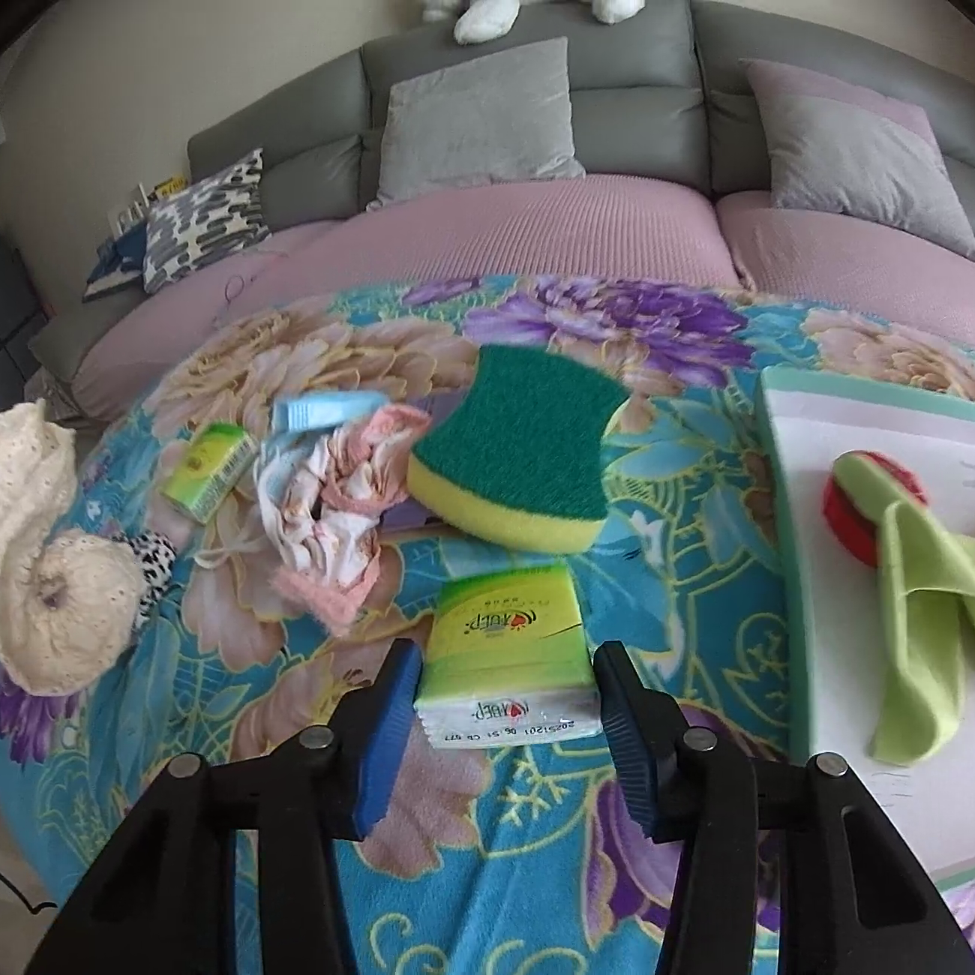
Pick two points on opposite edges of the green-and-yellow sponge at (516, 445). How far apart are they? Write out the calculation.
True size ≈ 6.4 cm
Opposite edges: (440, 425), (601, 469)
Size in the image = √((601 - 440)² + (469 - 425)²) = 167 px
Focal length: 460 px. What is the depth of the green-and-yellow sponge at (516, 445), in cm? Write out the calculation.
Distance = focal length · true size / size in the image = 460 · 6.4 / 167 = 17.6 cm
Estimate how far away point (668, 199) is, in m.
0.518
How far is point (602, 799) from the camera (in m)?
0.131
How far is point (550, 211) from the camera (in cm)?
47.7
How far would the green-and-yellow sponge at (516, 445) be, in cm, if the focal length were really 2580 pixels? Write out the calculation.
Distance = focal length · true size / size in the image = 2580 · 6.4 / 167 = 98.9 cm
